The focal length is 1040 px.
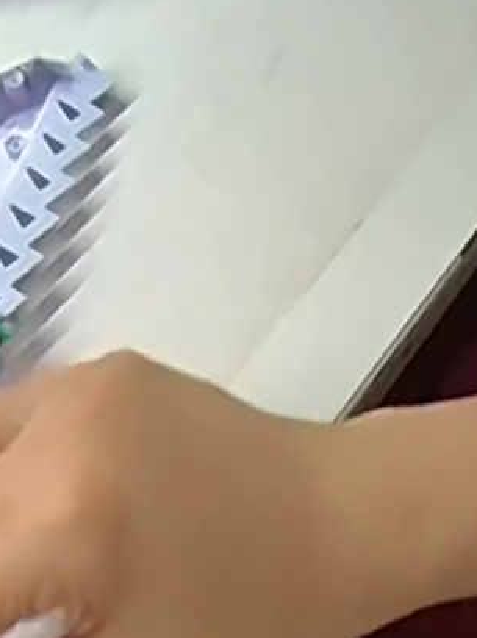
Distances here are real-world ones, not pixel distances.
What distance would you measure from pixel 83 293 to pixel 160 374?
0.267ft

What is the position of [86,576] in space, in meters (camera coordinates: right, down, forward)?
(-0.030, 0.051, 0.222)

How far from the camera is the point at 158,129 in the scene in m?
0.362

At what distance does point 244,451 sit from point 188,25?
0.620ft

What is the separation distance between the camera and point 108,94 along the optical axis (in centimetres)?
36.2

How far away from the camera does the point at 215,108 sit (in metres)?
0.367

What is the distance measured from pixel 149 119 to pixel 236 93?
0.033m

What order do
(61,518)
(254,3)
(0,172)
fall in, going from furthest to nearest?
1. (254,3)
2. (0,172)
3. (61,518)

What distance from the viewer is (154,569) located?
8.98 inches

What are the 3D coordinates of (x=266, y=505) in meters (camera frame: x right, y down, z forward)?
(0.007, 0.042, 0.243)

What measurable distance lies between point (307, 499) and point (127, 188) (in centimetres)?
14.6

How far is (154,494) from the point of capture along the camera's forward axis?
9.13 inches

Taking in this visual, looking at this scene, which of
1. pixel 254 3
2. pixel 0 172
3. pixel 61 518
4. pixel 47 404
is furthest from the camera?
pixel 254 3

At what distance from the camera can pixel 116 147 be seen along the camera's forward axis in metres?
0.358

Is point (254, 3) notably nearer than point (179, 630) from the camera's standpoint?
No

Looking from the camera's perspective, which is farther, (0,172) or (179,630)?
(0,172)

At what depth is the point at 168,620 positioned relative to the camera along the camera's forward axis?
0.233m

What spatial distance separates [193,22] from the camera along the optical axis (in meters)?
0.378

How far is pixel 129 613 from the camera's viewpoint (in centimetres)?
23.1

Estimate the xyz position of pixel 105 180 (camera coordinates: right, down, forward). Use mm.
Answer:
(-45, -47, 354)

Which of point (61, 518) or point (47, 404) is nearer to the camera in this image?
point (61, 518)

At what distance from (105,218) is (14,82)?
0.056 metres

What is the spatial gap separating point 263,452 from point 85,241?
122mm
